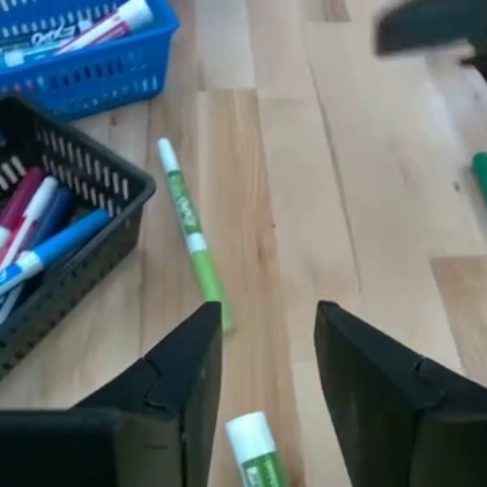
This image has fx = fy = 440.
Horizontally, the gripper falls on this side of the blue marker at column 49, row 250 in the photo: right
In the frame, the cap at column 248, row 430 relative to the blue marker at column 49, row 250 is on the right.
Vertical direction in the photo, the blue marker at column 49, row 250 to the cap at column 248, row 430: down.
